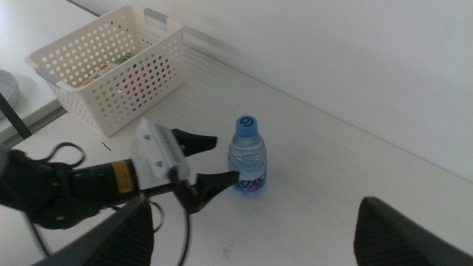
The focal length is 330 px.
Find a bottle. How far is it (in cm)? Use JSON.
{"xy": [247, 150], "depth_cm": 50.1}
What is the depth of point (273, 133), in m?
0.685
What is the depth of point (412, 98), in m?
0.568
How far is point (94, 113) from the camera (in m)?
0.612
